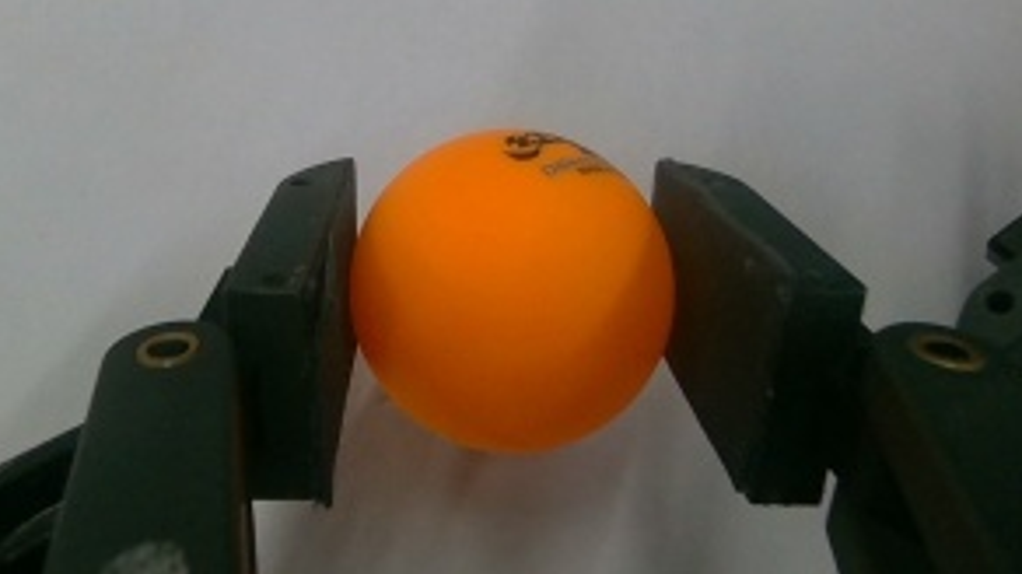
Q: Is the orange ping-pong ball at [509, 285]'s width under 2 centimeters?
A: no
